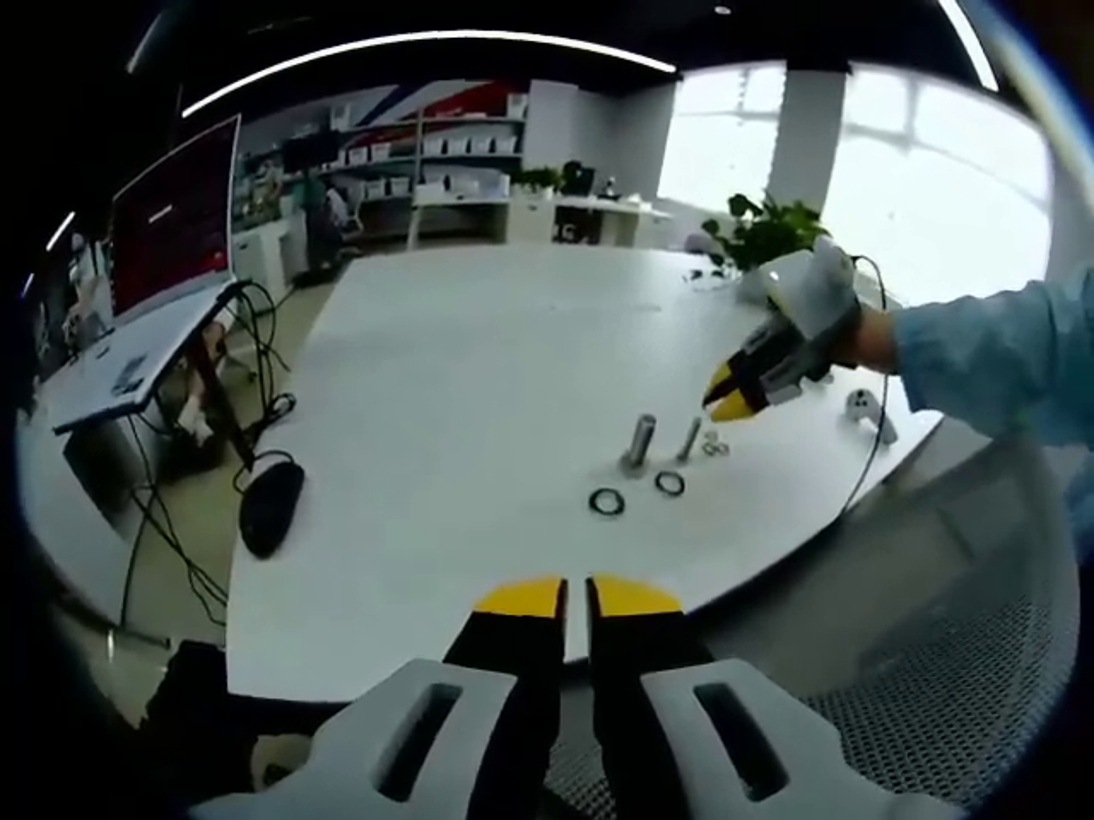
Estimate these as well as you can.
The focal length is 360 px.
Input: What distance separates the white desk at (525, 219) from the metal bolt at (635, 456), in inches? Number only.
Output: 113.1
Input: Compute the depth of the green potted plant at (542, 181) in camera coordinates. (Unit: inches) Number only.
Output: 106.1
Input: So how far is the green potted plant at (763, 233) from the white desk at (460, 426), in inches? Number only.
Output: 38.3
